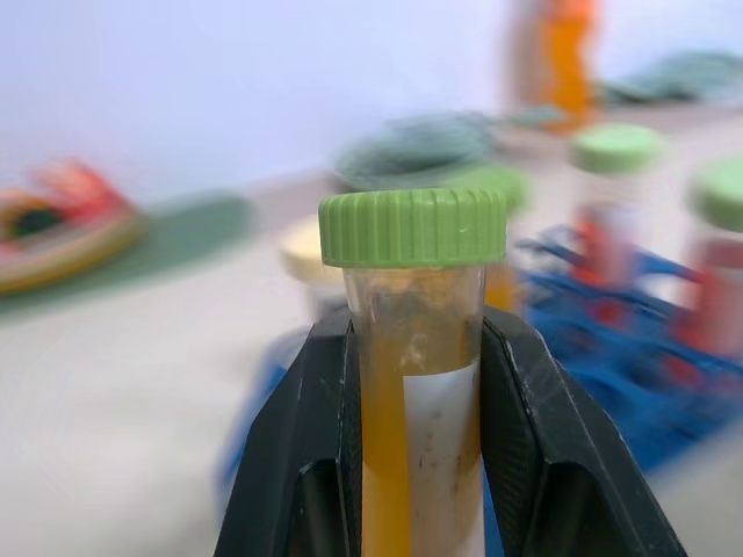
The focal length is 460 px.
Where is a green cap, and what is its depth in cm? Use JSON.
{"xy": [442, 226], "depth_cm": 7.2}
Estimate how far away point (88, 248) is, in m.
0.471
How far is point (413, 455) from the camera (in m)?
0.082
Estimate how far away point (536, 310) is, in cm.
23.4
